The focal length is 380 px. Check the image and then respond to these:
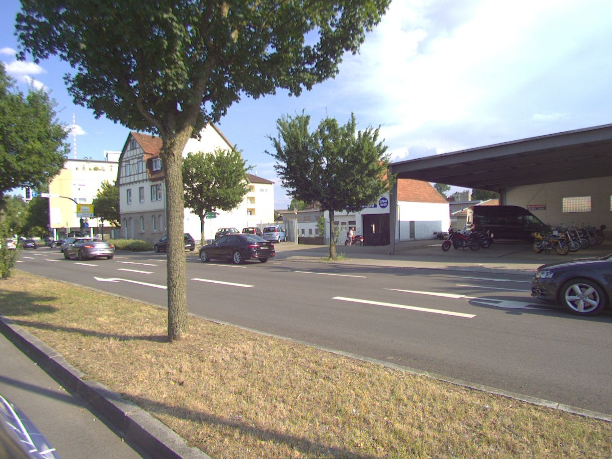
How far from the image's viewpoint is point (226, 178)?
2541cm

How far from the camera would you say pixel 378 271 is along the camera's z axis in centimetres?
1420

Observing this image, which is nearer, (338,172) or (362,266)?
(362,266)

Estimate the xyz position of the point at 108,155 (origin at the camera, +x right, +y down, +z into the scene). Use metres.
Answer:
(-39.04, -14.20, 76.98)

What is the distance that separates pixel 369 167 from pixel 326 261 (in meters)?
4.87

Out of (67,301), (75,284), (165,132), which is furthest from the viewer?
(75,284)

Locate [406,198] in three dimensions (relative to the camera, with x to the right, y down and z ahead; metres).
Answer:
(8.95, -2.66, 33.60)

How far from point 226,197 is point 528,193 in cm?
2659

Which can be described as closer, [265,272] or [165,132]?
[165,132]

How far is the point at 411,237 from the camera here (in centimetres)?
3336

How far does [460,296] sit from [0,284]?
12668mm

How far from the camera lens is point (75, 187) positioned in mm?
68850

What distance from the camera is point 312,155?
18807mm

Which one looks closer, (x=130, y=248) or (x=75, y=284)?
(x=75, y=284)

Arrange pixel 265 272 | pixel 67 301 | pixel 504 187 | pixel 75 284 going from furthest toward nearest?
pixel 504 187 > pixel 265 272 > pixel 75 284 > pixel 67 301

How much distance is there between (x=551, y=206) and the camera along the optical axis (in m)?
32.3

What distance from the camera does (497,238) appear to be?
26.4 m

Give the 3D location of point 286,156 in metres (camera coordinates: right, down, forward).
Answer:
(-1.07, -3.92, 21.21)

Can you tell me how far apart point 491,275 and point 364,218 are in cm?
2995

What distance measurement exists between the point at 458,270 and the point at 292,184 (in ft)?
31.8

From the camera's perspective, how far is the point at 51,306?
750cm

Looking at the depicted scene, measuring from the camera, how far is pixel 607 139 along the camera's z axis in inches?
563

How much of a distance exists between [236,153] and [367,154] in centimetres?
1257
